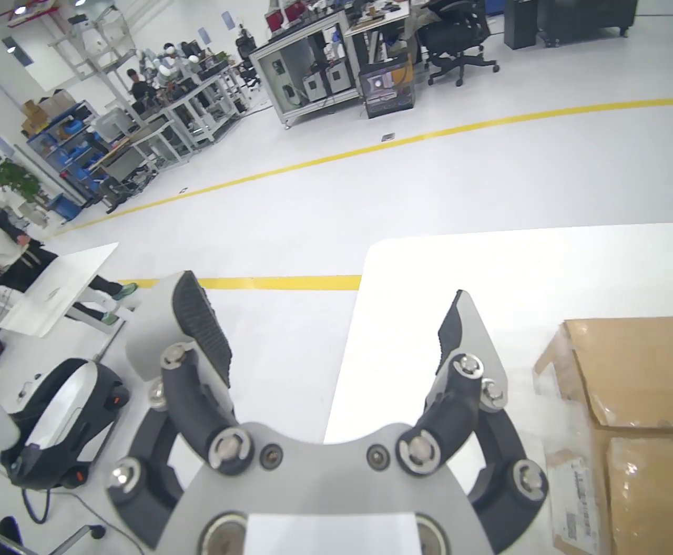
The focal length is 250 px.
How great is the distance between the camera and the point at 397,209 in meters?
1.64

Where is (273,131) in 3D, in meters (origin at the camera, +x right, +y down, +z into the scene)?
(-0.758, -2.087, 3.457)

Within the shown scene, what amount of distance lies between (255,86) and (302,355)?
6.34m

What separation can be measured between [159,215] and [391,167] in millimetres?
2946

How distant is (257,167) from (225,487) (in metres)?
3.25

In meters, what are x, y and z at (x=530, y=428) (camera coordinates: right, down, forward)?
(0.294, 0.214, 0.343)

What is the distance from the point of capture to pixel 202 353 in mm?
86

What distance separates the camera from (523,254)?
50.4 centimetres

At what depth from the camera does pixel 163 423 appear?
2.94 inches

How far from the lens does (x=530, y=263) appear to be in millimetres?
486

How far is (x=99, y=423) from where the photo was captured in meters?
1.30

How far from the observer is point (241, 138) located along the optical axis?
3829mm

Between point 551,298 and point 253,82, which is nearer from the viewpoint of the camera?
point 551,298

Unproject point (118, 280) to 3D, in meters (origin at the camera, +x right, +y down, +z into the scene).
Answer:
(-2.182, -0.004, 2.520)

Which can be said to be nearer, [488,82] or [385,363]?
[385,363]

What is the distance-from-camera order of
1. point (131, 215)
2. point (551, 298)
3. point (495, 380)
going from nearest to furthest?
point (495, 380) < point (551, 298) < point (131, 215)

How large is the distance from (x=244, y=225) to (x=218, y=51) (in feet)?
15.92

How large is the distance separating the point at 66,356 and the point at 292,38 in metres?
3.82

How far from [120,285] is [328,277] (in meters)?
2.05

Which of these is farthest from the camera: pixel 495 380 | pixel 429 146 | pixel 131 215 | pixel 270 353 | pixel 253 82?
pixel 253 82

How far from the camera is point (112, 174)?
395.9 centimetres

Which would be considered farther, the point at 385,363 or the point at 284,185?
the point at 284,185

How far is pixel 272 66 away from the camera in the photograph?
113.40 inches
